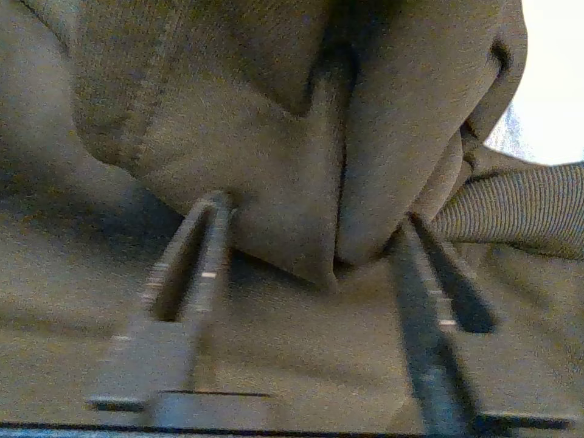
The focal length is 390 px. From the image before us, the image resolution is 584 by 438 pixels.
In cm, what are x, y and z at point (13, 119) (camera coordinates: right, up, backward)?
(-11.3, 4.0, -15.3)

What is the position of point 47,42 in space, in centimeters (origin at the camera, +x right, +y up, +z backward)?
(-10.5, 7.5, -16.1)

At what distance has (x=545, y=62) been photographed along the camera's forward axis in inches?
10.55

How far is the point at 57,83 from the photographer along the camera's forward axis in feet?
0.523

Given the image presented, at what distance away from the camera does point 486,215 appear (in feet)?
0.623

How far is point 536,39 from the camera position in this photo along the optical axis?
0.268m

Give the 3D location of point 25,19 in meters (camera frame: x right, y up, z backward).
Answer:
(-0.114, 0.085, -0.160)

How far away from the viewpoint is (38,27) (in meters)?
0.161

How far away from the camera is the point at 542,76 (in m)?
0.266

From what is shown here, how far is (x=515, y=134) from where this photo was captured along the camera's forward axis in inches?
9.99

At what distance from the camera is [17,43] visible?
0.158 metres

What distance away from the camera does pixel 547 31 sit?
272mm
